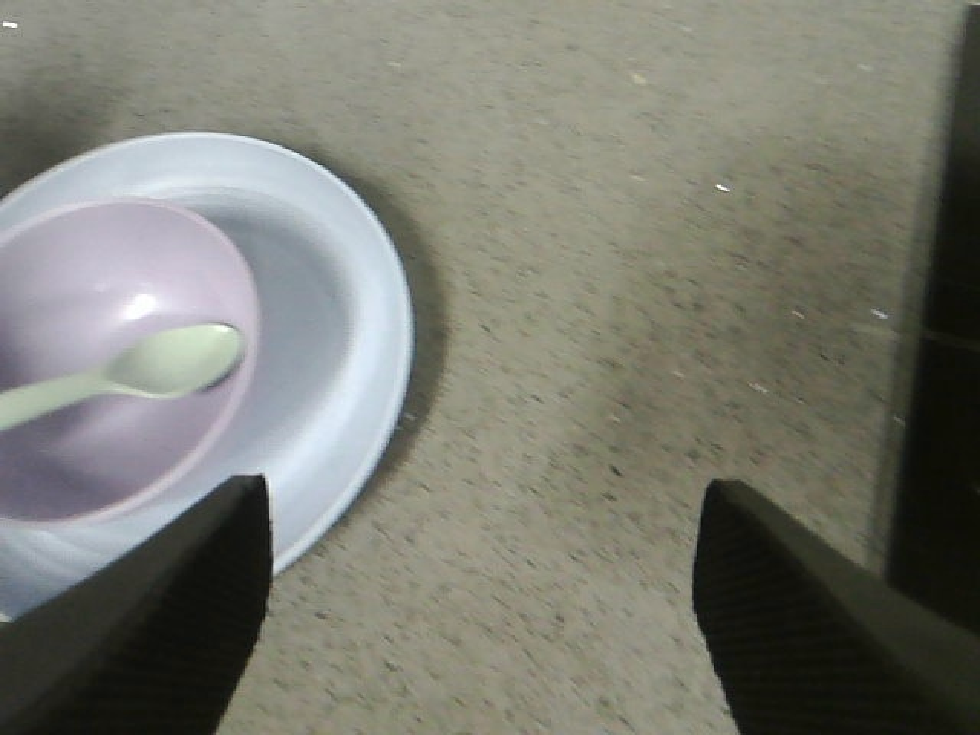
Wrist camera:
you're the gripper. is the bowl at x=100, y=274 less than 100 mm from your fingertips?
No.

Does the plate at x=311, y=429 lie left or right of the jaws?
Left.

how much further forward from the gripper tips to the spoon at x=172, y=363
(Unit: mm)
198 mm.

How far forward, along the gripper's axis, is the plate at x=311, y=429 from the tips of the jaws? (Unit: mm)
191 mm.

